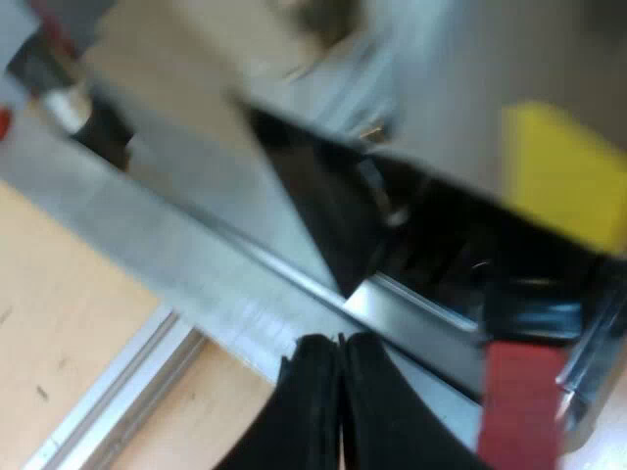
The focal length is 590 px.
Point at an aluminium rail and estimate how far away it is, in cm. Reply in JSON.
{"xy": [118, 401], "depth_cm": 34.1}
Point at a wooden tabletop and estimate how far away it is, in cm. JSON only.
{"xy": [59, 313], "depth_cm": 40.1}
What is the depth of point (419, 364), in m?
0.296
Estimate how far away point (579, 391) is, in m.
0.274
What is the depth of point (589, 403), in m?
0.272
